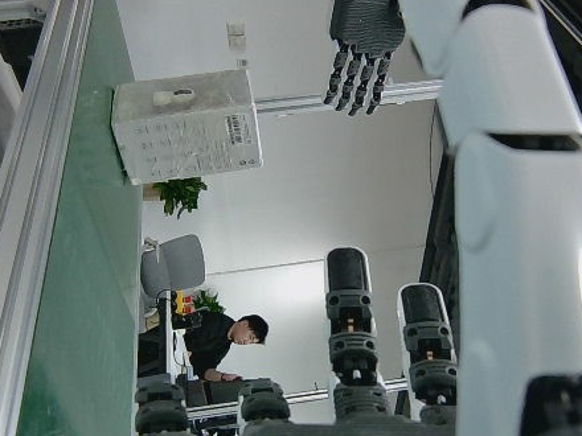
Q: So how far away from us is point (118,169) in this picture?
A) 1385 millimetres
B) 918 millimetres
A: B
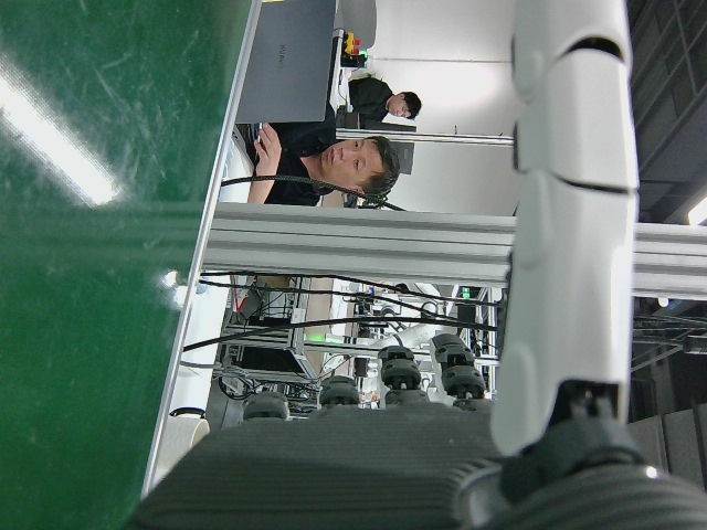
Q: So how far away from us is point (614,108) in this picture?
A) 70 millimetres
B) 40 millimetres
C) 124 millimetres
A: C
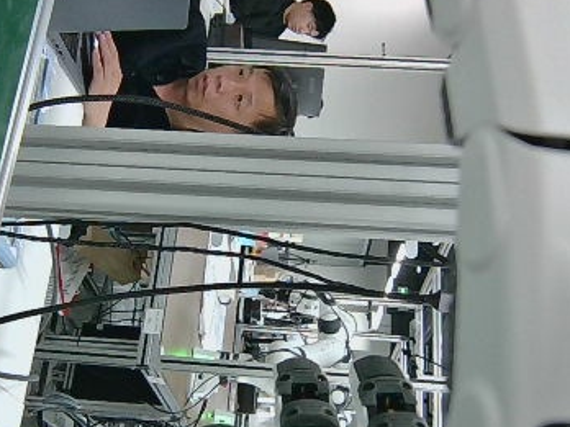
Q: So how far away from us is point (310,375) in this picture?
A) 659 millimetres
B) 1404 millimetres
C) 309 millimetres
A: C
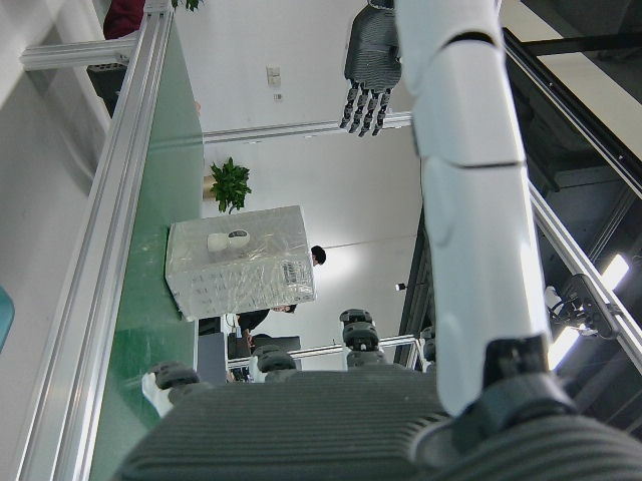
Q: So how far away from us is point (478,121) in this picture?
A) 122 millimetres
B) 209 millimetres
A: B
